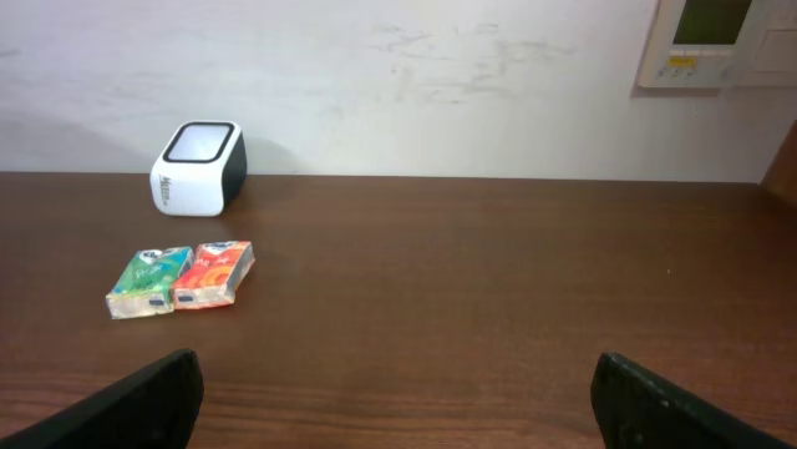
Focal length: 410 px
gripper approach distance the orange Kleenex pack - 22 centimeters
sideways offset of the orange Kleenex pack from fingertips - 17 centimeters left
